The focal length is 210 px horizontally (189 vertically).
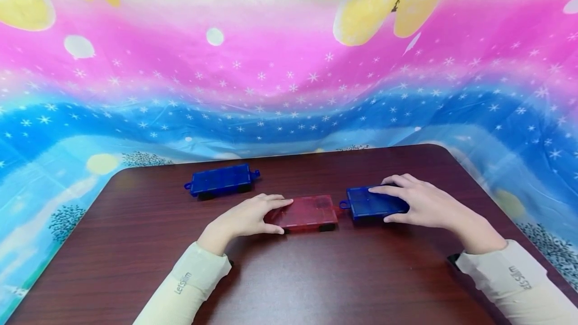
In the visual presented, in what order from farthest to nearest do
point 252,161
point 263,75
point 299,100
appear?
point 252,161 → point 299,100 → point 263,75

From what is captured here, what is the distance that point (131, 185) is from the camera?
0.600 metres

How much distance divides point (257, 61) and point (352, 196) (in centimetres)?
34.8

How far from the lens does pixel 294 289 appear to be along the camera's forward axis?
1.282 ft

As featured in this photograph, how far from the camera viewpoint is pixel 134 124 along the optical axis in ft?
1.595

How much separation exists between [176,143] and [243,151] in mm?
173

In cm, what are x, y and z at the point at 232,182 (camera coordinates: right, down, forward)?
(-13.2, 5.5, 52.9)

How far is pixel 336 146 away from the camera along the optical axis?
628 millimetres

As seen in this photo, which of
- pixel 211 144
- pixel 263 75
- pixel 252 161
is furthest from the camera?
pixel 252 161

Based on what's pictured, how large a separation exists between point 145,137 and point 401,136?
685 millimetres

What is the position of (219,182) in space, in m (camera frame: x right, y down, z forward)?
(-0.166, 0.056, 0.531)

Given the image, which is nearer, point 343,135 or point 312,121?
point 312,121

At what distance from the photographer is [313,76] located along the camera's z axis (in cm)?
38.1

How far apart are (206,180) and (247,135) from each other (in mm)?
166

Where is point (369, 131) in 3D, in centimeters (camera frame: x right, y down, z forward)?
(23.5, -9.7, 59.5)

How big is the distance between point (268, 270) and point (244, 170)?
0.867 feet

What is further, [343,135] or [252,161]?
[252,161]

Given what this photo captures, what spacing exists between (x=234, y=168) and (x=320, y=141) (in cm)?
25.1

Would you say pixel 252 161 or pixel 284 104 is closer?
pixel 284 104

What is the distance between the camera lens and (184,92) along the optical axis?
1.459 ft

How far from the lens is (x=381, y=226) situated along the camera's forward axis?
18.59 inches

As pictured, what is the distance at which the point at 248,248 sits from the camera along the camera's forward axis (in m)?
0.454

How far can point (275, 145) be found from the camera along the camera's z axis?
0.573 metres
